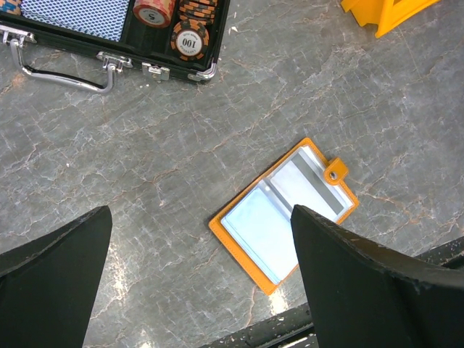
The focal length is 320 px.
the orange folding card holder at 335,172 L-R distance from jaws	15 cm right
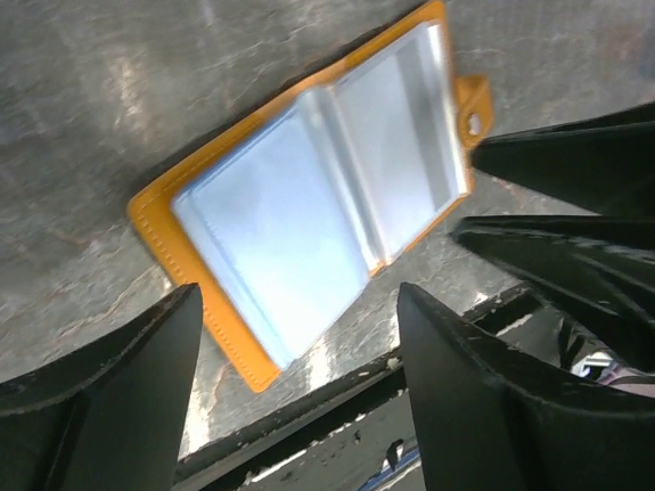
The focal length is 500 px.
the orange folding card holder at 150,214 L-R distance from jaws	5 cm left
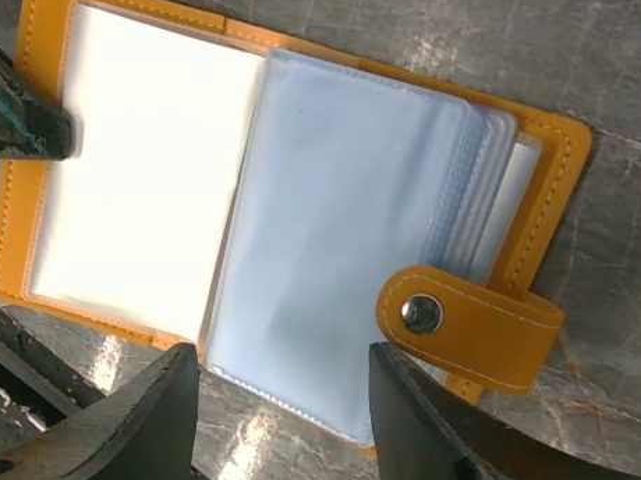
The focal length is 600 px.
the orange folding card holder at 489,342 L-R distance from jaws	5 cm right
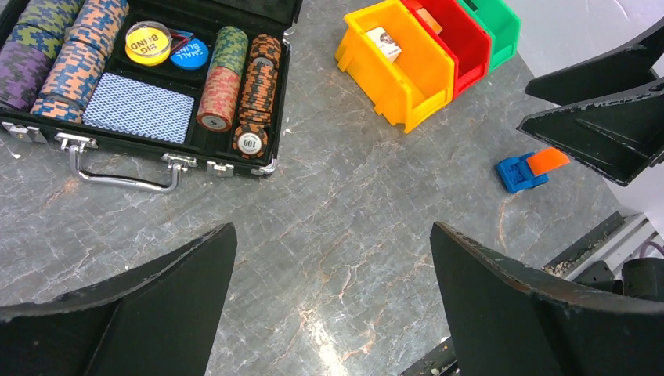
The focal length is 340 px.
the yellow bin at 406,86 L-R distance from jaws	10 cm right
